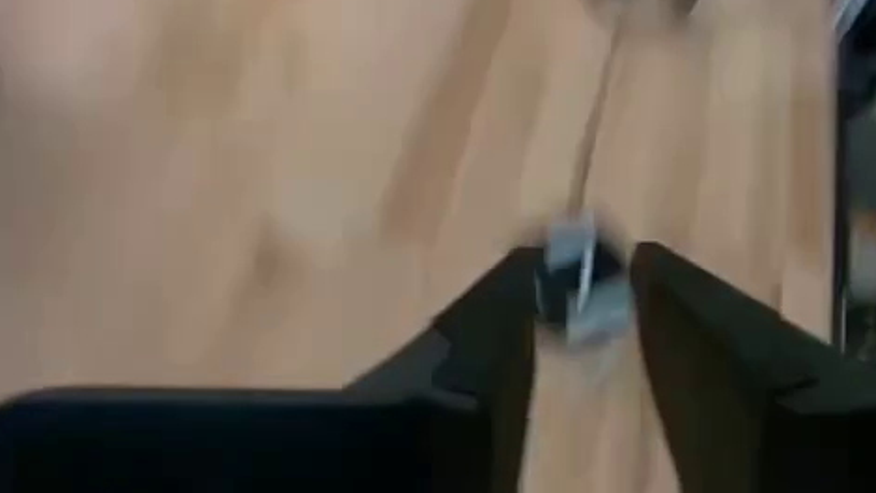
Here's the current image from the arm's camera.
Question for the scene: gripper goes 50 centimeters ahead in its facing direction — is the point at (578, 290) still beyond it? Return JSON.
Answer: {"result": false}
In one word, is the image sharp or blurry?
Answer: Blurry
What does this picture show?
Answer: It shows a wrist-camera view of black gripper jaws over a light wood surface, with a small dark and pale grey item between their tips.
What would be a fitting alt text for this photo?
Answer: A dark two-fingered gripper points down at a small black and grey object on a wooden surface.
